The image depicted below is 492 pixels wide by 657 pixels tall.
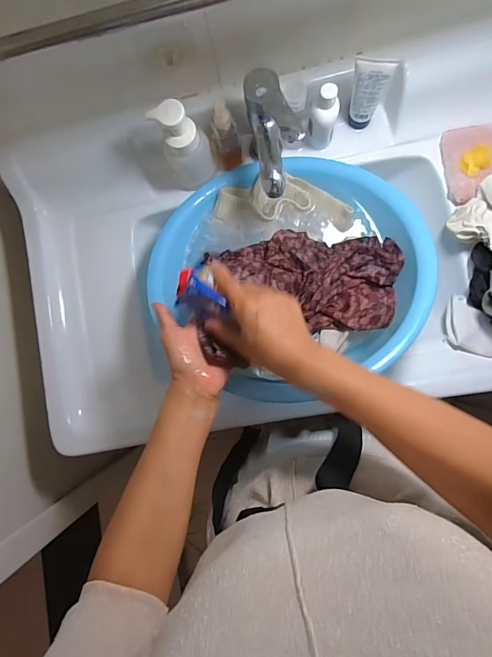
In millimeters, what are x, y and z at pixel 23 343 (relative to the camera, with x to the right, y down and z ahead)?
(-411, 26, 711)

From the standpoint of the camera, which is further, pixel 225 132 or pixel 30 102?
pixel 30 102

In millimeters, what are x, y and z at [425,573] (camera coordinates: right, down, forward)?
(93, 128, 221)

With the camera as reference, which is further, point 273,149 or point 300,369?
point 273,149

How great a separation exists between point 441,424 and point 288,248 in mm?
326

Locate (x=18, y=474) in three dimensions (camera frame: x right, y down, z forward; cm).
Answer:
(-39.0, 24.7, 67.0)

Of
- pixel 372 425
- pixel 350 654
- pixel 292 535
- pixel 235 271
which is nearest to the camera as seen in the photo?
pixel 350 654

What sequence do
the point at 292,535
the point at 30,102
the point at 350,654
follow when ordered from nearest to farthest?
the point at 350,654 < the point at 292,535 < the point at 30,102

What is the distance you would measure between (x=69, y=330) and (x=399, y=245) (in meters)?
0.516

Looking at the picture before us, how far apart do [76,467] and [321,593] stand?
0.691m

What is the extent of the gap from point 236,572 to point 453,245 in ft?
1.815

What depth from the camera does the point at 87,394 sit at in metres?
0.619

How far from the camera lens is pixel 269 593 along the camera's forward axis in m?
0.232

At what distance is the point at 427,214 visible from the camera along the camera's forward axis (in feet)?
2.109

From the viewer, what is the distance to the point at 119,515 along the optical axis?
14.98 inches

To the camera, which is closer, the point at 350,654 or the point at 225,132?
the point at 350,654

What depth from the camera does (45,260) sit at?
622mm

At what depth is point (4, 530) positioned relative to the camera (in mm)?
621

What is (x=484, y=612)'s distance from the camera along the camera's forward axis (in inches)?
7.96

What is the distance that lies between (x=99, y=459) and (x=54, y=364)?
0.304m

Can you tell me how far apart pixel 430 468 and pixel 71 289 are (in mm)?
554

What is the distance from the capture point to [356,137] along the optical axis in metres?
0.641

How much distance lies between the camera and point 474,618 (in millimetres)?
201
